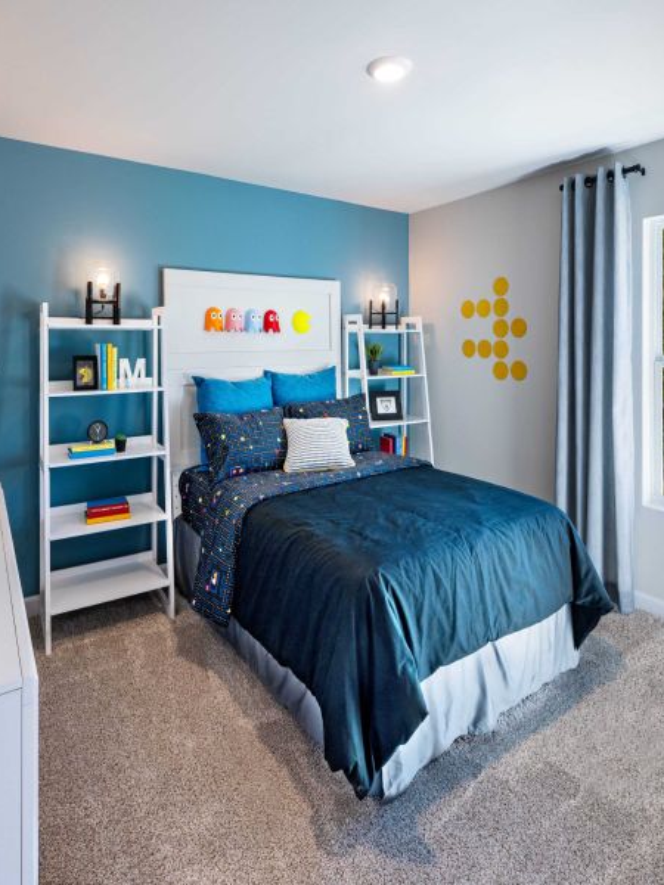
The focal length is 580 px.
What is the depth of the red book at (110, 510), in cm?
307.0
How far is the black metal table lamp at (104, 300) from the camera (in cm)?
324.2
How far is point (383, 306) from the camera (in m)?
4.486
